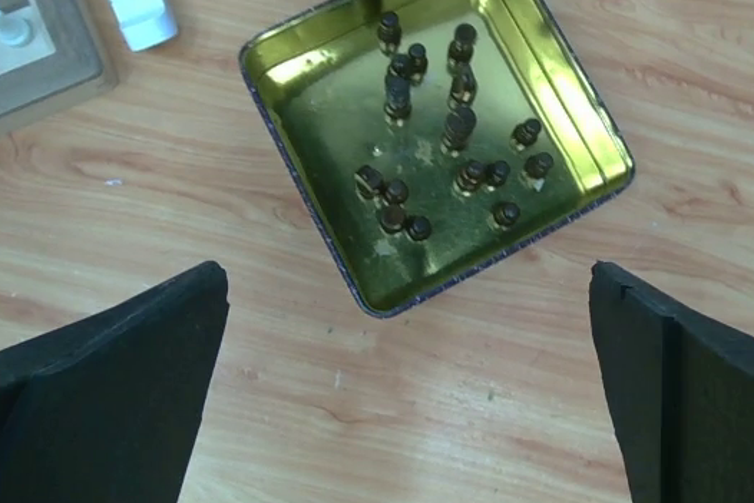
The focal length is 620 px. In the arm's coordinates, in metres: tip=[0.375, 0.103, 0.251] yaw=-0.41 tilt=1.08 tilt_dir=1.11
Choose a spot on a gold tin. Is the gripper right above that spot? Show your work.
Gold tin: at (575, 119)
Where the gripper would land: (392, 304)
Error right in the picture ~ 0.112 m
Error up in the picture ~ 0.113 m
Picture right, in the arm's axes = (cos(yaw), sin(yaw)) = (cos(-0.41), sin(-0.41)) = (0.917, -0.399)
Picture up, in the arm's axes = (-sin(yaw), cos(yaw)) = (0.399, 0.917)
Move = error right * picture right + error up * picture up = 0.112 * (0.917, -0.399) + 0.113 * (0.399, 0.917) = (0.148, 0.059) m
Target = tip + move = (0.375, 0.103) + (0.148, 0.059) = (0.523, 0.162) m
Length of the move = sqrt(0.148**2 + 0.059**2) = 0.159 m
Lined up (within 0.02 m)? 0.159 >= 0.02, so no
